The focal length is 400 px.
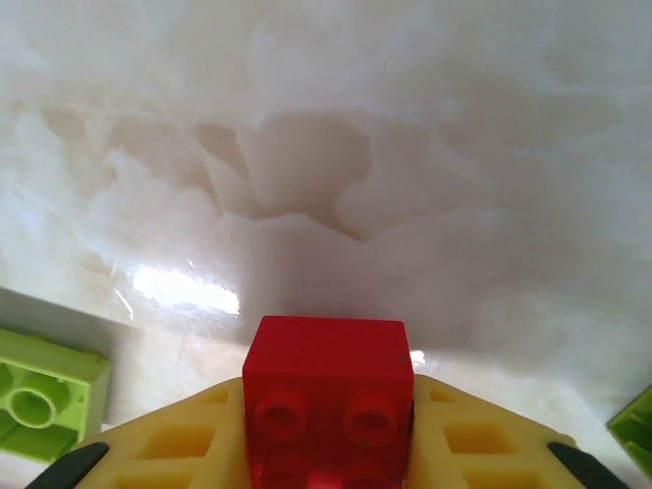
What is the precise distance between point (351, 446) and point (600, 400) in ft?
0.25

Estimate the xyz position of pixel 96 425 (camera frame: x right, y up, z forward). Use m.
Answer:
(-0.065, -0.050, 0.112)

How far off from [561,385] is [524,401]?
0.01 m

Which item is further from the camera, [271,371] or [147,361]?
[147,361]

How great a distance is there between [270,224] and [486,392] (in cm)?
7.4

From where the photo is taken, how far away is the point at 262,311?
0.10 metres

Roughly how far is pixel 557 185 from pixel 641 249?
0.03 metres

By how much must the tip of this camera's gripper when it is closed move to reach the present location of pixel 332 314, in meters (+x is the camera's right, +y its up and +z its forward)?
(0.001, 0.018, 0.011)

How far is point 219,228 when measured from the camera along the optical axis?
0.10 meters

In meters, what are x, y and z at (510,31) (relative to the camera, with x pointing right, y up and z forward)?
(0.038, 0.044, 0.081)

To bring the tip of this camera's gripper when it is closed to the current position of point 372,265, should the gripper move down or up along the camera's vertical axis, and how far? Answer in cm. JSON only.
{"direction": "up", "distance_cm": 3.1}

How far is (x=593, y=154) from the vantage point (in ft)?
0.29

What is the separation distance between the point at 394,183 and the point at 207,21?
5.3cm

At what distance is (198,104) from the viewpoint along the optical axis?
0.09m

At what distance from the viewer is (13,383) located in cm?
10.9

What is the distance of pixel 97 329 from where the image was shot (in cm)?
11.0

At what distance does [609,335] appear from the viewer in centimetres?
10.1

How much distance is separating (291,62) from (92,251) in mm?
69

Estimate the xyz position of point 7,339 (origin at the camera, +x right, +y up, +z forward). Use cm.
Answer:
(-8.3, -2.4, 10.3)

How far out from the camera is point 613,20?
7.9 cm

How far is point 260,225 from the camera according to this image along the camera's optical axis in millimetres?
97

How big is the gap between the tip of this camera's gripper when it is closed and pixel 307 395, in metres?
0.02

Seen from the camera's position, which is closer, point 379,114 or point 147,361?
point 379,114

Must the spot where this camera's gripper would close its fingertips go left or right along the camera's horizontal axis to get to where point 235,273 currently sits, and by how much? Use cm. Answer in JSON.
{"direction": "left", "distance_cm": 2.4}

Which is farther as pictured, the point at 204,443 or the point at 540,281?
the point at 540,281
